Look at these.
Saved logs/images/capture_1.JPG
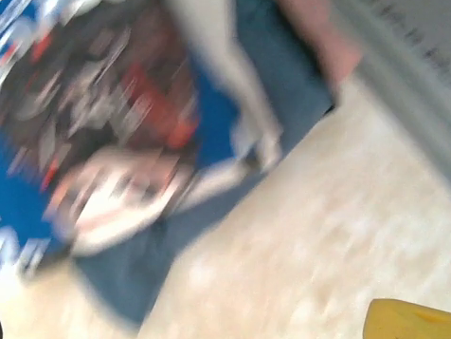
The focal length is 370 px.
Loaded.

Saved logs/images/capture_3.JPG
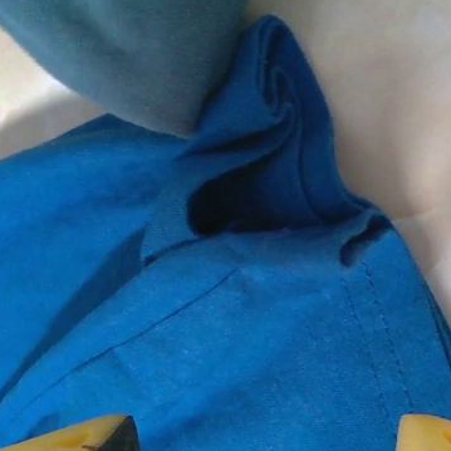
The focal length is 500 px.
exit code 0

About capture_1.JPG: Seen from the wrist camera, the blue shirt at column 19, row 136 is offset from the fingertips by 4.1 inches left.
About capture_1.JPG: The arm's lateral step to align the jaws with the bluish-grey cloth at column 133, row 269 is 1.3 inches left.
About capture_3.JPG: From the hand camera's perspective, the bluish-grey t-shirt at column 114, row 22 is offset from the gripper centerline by 2.8 inches up.
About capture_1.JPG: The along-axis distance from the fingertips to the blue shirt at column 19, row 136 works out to 6.4 inches.
